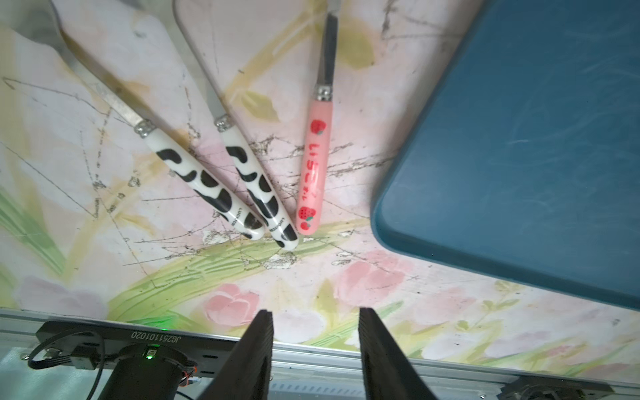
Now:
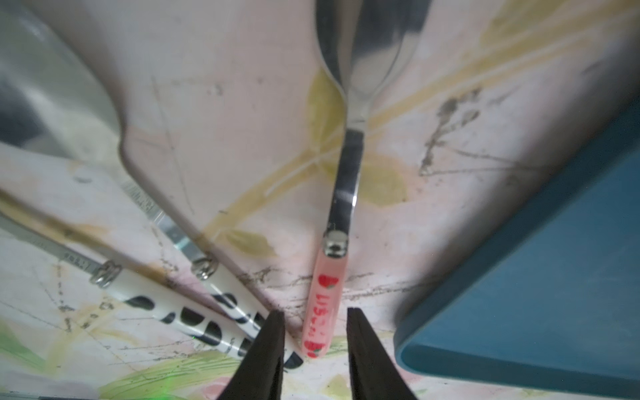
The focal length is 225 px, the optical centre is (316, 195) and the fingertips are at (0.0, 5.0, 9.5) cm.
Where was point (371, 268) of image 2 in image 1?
[351, 138]
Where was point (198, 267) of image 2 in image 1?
[218, 121]
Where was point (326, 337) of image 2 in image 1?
[316, 200]
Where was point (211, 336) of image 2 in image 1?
[222, 204]
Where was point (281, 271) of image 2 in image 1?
[281, 139]
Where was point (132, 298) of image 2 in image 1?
[164, 150]
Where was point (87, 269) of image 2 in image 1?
[131, 120]
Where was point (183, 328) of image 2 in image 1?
[201, 188]
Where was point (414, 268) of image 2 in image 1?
[383, 138]
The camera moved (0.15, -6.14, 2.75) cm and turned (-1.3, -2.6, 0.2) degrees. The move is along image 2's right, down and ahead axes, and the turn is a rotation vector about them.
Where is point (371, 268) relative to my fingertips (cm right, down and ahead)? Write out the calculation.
Same point in image 1: (351, 138)
Lens distortion: small
Corrected for the turn = (351, 138) rotated by (1.3, 2.6, -0.2) degrees = (362, 132)
Disparity in y = 132 − 268 = -136 px
Pixels from centre = 132 − 195 = -63 px
Depth = (focal length × move down − pixels from centre × move ahead) / disparity = (225 × (-6.14) − (-63) × 2.75) / (-136) = (-1381.5 − (-173.25)) / (-136) = -1208.25 / (-136) = 8.9 cm
Right of the camera ≈ 2.2 cm
Down from the camera ≈ 2.7 cm
From the fingertips = (right, down, depth) − fingertips = (2.2, 2.7, 8.9) − (0.0, 5.0, 9.5) = (2.2, -2.3, -0.6) cm
Is that point where the fingertips would close? no
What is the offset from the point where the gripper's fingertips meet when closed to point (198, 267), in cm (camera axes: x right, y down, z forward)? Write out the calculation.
Same point in image 1: (218, 121)
Lens distortion: small
Corrected for the turn = (218, 121) rotated by (1.3, 2.6, -0.2) degrees = (229, 117)
Disparity in y = 117 − 267 = -150 px
Pixels from centre = 117 − 195 = -78 px
Depth = (focal length × move down − pixels from centre × move ahead) / disparity = (225 × (-6.14) − (-78) × 2.75) / (-150) = (-1381.5 − (-214.5)) / (-150) = -1167 / (-150) = 7.8 cm
Right of the camera ≈ -4.1 cm
Down from the camera ≈ 2.3 cm
From the fingertips = (right, down, depth) − fingertips = (-4.1, 2.3, 7.8) − (0.0, 5.0, 9.5) = (-4.1, -2.7, -1.7) cm
Is that point where the fingertips would close? no
